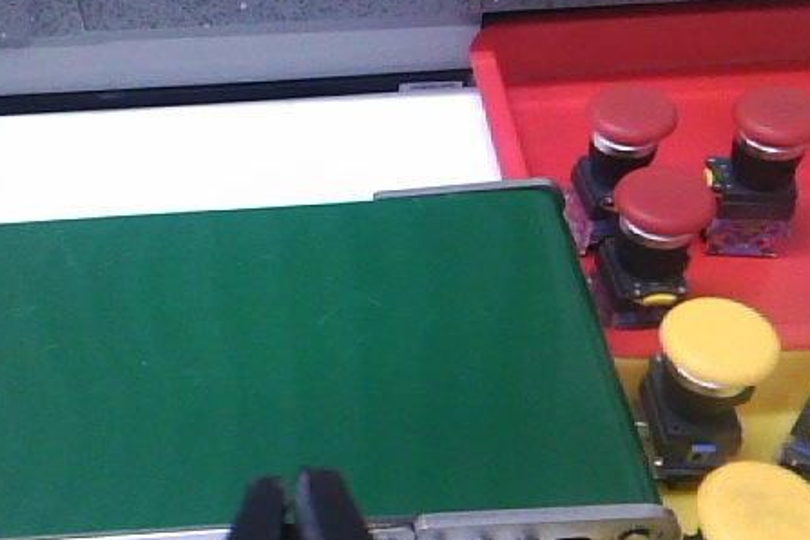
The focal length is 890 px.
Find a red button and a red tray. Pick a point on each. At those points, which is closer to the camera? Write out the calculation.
Red button: at (635, 116), depth ≈ 39.1 cm
Red tray: at (539, 66), depth ≈ 52.4 cm
Depths: 39.1 < 52.4
Closer to the camera: red button
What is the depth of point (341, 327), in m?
0.33
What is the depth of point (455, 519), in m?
0.28
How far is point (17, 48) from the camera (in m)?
0.52
